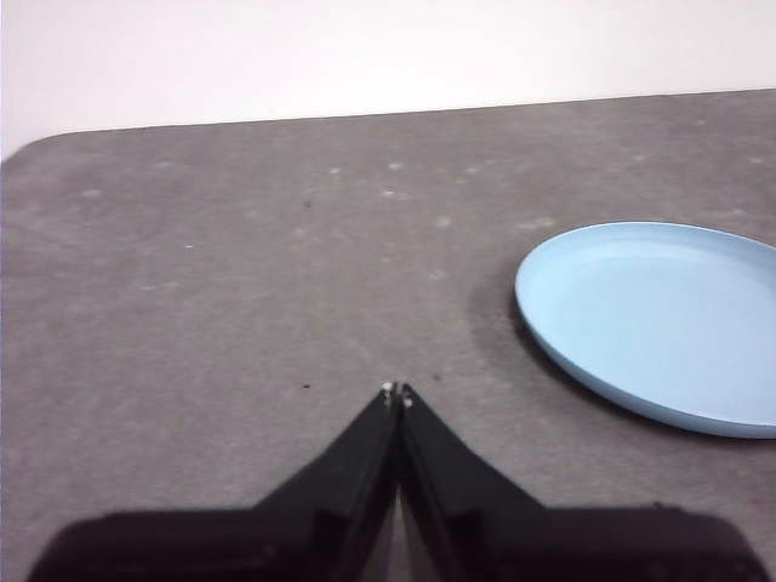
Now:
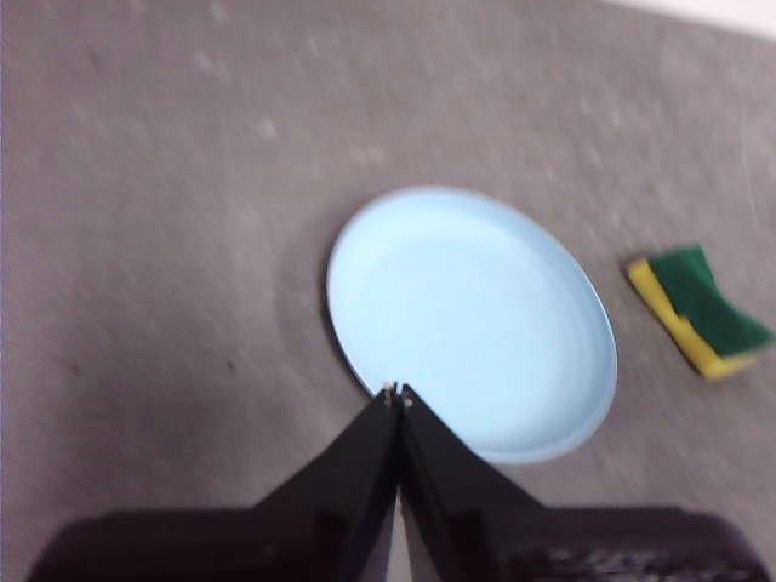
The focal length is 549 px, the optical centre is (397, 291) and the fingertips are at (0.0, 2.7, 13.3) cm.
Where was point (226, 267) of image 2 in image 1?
[421, 309]
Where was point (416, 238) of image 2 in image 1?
[600, 268]
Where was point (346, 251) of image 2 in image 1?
[527, 282]
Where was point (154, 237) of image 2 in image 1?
[360, 295]
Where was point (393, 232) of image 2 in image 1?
[574, 264]
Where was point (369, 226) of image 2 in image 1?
[547, 258]
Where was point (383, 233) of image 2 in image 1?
[564, 265]
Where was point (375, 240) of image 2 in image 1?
[557, 271]
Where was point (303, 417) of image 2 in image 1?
[516, 415]
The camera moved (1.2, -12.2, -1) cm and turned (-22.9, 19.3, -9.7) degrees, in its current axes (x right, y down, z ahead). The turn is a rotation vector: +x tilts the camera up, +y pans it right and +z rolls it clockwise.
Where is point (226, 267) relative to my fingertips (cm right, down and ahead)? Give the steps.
Same point in image 1: (421, 309)
Lens distortion: small
Without the rotation = (421, 309) rotated by (22.9, -19.3, 9.7) degrees = (241, 61)
Disparity in y = 61 − 267 = -206 px
Pixels from centre = 61 − 291 = -230 px
Depth = (focal length × move down − pixels from centre × move ahead) ÷ disparity = (549 × (-12.2) − (-230) × (-1)) ÷ (-206) = (-6697.8 − 230) ÷ (-206) = -6927.8 ÷ (-206) = 33.6 cm
Right of the camera = (x − centre x) × depth ÷ focal length = (226 − 397) × 33.6 ÷ 549 = -10.5 cm
Down from the camera = (y − centre y) × depth ÷ focal length = (267 − 291) × 33.6 ÷ 549 = -1.5 cm
Offset = (right, down, depth) − fingertips = (-10.5, -1.5, 33.6) − (0.0, 2.7, 13.3) = (-10.5, -4.2, 20.3) cm
Would the fingertips close on that exact spot? no
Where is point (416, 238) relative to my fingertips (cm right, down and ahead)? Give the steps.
Same point in image 1: (600, 268)
Lens distortion: small
Without the rotation = (600, 268) rotated by (22.9, -19.3, 9.7) degrees = (434, 62)
Disparity in y = 62 − 238 = -176 px
Pixels from centre = 62 − 291 = -229 px
Depth = (focal length × move down − pixels from centre × move ahead) ÷ disparity = (549 × (-12.2) − (-229) × (-1)) ÷ (-176) = (-6697.8 − 229) ÷ (-176) = -6926.8 ÷ (-176) = 39.4 cm
Right of the camera = (x − centre x) × depth ÷ focal length = (416 − 397) × 39.4 ÷ 549 = 1.4 cm
Down from the camera = (y − centre y) × depth ÷ focal length = (238 − 291) × 39.4 ÷ 549 = -3.8 cm
Offset = (right, down, depth) − fingertips = (1.4, -3.8, 39.4) − (0.0, 2.7, 13.3) = (1.4, -6.5, 26.1) cm
Would the fingertips close on that exact spot? no
